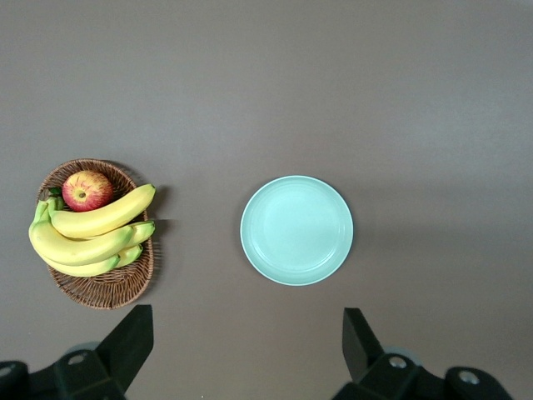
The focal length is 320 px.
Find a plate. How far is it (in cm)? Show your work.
Position in the image: (296, 224)
Edges: (241, 230), (352, 230)
Size in the image = 352 - 241 = 111 px
True size ≈ 19.8 cm
Distance = focal length · true size / size in the image = 320 · 19.8 / 111 = 57.1 cm
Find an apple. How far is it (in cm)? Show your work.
Position in the image: (87, 189)
Edges: (80, 171), (93, 209)
Size in the image = √((93 - 80)² + (209 - 171)²) = 40 px
True size ≈ 6.6 cm
Distance = focal length · true size / size in the image = 320 · 6.6 / 40 = 52.8 cm
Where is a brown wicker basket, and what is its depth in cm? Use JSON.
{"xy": [113, 289], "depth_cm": 61.3}
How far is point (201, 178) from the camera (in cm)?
58.9
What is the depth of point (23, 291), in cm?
63.4
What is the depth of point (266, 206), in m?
0.585
